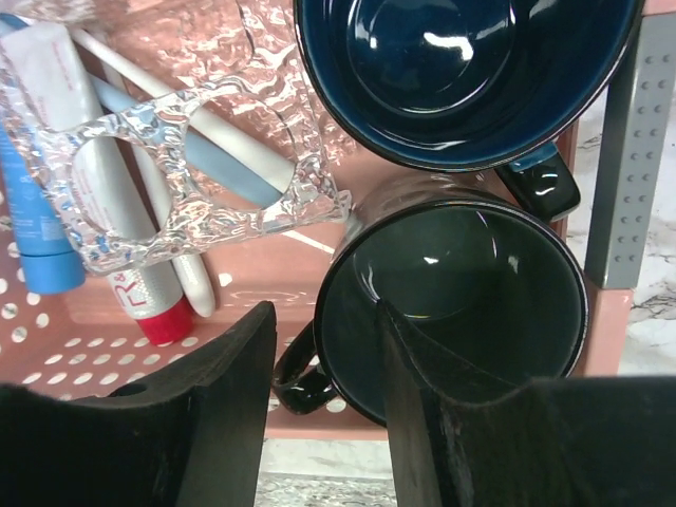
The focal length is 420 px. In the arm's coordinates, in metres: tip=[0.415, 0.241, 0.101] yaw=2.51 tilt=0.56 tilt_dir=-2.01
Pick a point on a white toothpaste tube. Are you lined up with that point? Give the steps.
White toothpaste tube: pixel (40, 52)
Going straight down, the gripper lands at: (325, 310)
Offset right in the picture ≈ -0.126 m
Offset up in the picture ≈ 0.096 m
Picture right, in the arm's axes = (cos(yaw), sin(yaw)) = (cos(2.51), sin(2.51)) = (-0.807, 0.590)
Picture up, in the arm's axes = (-sin(yaw), cos(yaw)) = (-0.590, -0.807)
Move = offset right × picture right + offset up × picture up = -0.126 × (-0.807, 0.590) + 0.096 × (-0.590, -0.807) = (0.045, -0.152) m
New position = tip + move = (0.415, 0.241) + (0.045, -0.152) = (0.460, 0.089) m
Length of the move = √(0.045² + (-0.152)²) = 0.159 m
Lined up (within 0.02 m)? 0.159 ≥ 0.02, so no
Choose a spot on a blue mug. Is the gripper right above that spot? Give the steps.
Blue mug: pixel (445, 85)
Going straight down, the gripper lands at: (325, 310)
Offset right in the picture ≈ 0.046 m
Offset up in the picture ≈ 0.079 m
Picture right, in the arm's axes = (cos(yaw), sin(yaw)) = (cos(2.51), sin(2.51)) = (-0.807, 0.590)
Picture up, in the arm's axes = (-sin(yaw), cos(yaw)) = (-0.590, -0.807)
Move = offset right × picture right + offset up × picture up = 0.046 × (-0.807, 0.590) + 0.079 × (-0.590, -0.807) = (-0.084, -0.037) m
New position = tip + move = (0.415, 0.241) + (-0.084, -0.037) = (0.331, 0.204) m
Length of the move = √((-0.084)² + (-0.037)²) = 0.092 m
Lined up (within 0.02 m)? 0.092 ≥ 0.02, so no
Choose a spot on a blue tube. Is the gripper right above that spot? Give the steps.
Blue tube: pixel (50, 263)
Going straight down, the gripper lands at: (325, 310)
Offset right in the picture ≈ -0.156 m
Offset up in the picture ≈ -0.003 m
Picture right, in the arm's axes = (cos(yaw), sin(yaw)) = (cos(2.51), sin(2.51)) = (-0.807, 0.590)
Picture up, in the arm's axes = (-sin(yaw), cos(yaw)) = (-0.590, -0.807)
Move = offset right × picture right + offset up × picture up = -0.156 × (-0.807, 0.590) + (-0.003) × (-0.590, -0.807) = (0.128, -0.090) m
New position = tip + move = (0.415, 0.241) + (0.128, -0.090) = (0.543, 0.151) m
Length of the move = √(0.128² + (-0.090)²) = 0.156 m
Lined up (within 0.02 m)? 0.156 ≥ 0.02, so no
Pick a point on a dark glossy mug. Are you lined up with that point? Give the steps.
Dark glossy mug: pixel (484, 279)
Going straight down, the gripper lands at: (325, 310)
Offset right in the picture ≈ 0.069 m
Offset up in the picture ≈ -0.013 m, ignoring height (the point only appears above the landing spot because of the viewpoint)
Picture right, in the arm's axes = (cos(yaw), sin(yaw)) = (cos(2.51), sin(2.51)) = (-0.807, 0.590)
Picture up, in the arm's axes = (-sin(yaw), cos(yaw)) = (-0.590, -0.807)
Move = offset right × picture right + offset up × picture up = 0.069 × (-0.807, 0.590) + (-0.013) × (-0.590, -0.807) = (-0.048, 0.051) m
New position = tip + move = (0.415, 0.241) + (-0.048, 0.051) = (0.367, 0.292) m
Length of the move = √((-0.048)² + 0.051²) = 0.070 m
Lined up (within 0.02 m)? 0.070 ≥ 0.02, so no
